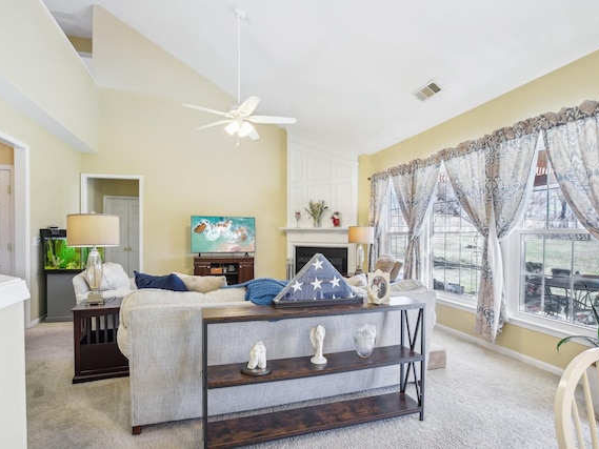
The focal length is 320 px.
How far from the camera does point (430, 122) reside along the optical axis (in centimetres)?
438

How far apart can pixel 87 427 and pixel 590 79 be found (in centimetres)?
450

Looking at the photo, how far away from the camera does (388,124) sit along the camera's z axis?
15.8 ft

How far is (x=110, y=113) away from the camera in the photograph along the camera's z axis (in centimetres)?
558

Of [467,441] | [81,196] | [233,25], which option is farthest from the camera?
[81,196]

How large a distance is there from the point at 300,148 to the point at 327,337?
4.55m

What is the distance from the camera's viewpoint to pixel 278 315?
6.19ft

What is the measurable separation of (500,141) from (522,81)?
58 centimetres

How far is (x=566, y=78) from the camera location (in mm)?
2866

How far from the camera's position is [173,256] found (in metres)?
5.86

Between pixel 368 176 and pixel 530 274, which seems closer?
pixel 530 274

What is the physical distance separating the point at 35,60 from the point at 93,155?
7.30 ft

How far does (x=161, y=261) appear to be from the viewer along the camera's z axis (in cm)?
582

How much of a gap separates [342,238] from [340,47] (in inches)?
129

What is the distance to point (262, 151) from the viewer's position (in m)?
6.28

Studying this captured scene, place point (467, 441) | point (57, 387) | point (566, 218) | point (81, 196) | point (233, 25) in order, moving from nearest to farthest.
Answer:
1. point (467, 441)
2. point (57, 387)
3. point (566, 218)
4. point (233, 25)
5. point (81, 196)

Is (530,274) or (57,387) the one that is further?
(530,274)

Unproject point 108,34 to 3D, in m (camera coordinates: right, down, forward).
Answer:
(-3.30, -3.30, 5.52)

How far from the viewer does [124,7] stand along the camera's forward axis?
507 cm

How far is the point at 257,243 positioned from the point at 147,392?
170 inches

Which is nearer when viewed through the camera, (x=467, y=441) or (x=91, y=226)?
(x=467, y=441)

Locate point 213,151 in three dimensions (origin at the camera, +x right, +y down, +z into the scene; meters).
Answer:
(-1.63, -1.37, 6.07)

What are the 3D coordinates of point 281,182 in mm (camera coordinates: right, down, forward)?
(-358, -830, 6372)
